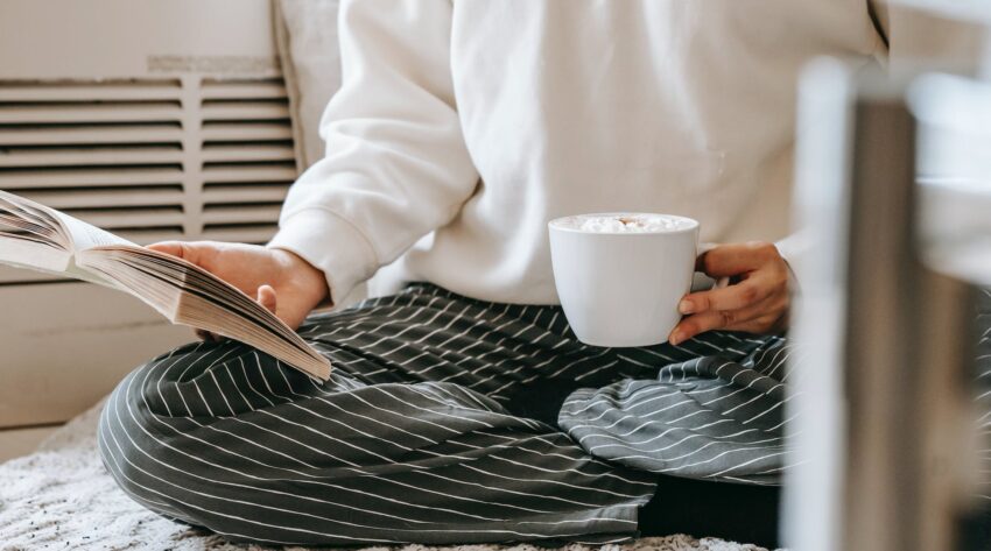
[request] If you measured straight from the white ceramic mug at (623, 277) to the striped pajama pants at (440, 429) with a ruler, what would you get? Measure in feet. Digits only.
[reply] 0.5
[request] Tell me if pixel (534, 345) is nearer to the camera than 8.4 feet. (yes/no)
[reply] yes
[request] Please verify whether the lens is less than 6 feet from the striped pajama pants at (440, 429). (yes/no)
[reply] yes
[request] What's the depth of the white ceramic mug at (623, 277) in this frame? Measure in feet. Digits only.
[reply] 3.4
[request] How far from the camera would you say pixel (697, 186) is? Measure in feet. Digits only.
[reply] 4.0
